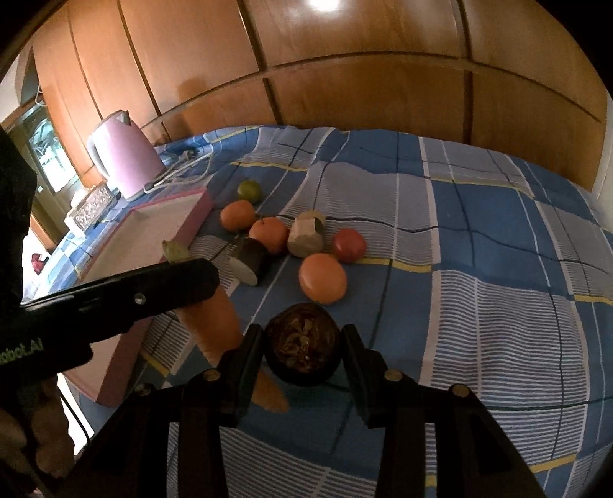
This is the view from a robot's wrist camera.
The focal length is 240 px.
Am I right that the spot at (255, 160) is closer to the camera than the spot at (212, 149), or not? Yes.
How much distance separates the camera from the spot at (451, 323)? About 13.9 cm from the camera.
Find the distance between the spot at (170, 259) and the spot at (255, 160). Close to 30.4 cm.
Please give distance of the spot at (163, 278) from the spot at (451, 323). Straight line: 17.4 cm.
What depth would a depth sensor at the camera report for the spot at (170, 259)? 10.8 cm or so.
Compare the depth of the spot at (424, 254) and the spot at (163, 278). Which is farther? The more distant is the spot at (424, 254).
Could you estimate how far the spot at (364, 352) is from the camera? 9.2 cm from the camera.
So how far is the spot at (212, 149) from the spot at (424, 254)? They're about 56.3 cm apart.
